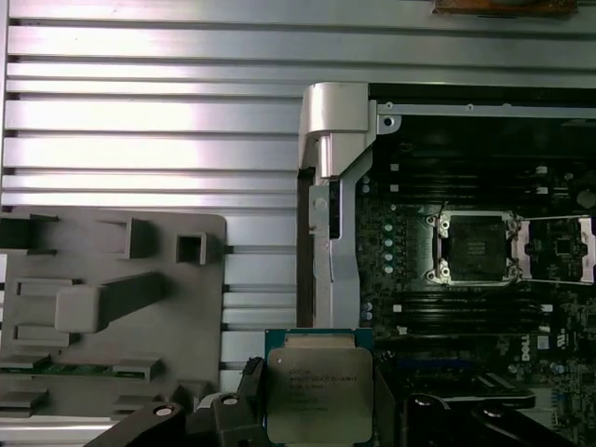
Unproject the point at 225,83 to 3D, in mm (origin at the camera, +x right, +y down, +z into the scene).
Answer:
(-75, -154, 389)

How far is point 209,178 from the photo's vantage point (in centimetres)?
38.5

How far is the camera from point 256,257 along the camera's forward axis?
384mm

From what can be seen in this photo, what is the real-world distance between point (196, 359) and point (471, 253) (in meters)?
0.30

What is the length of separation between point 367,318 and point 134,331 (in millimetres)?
233

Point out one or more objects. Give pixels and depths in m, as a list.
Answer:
- cpu (319,397): 0.148 m

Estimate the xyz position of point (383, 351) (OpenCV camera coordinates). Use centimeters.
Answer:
(8.5, 12.2, 36.4)

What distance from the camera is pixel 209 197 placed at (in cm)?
38.5

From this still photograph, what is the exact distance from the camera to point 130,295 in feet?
0.99

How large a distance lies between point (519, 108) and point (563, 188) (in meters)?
0.21

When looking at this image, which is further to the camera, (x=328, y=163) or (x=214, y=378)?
(x=214, y=378)

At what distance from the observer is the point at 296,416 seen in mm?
148

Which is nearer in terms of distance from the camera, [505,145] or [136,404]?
[505,145]

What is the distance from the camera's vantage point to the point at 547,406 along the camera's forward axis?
360 millimetres

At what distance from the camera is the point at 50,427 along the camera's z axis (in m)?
0.37

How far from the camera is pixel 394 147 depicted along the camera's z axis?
1.112 ft

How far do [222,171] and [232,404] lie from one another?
0.30 metres

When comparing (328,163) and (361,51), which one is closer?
(328,163)
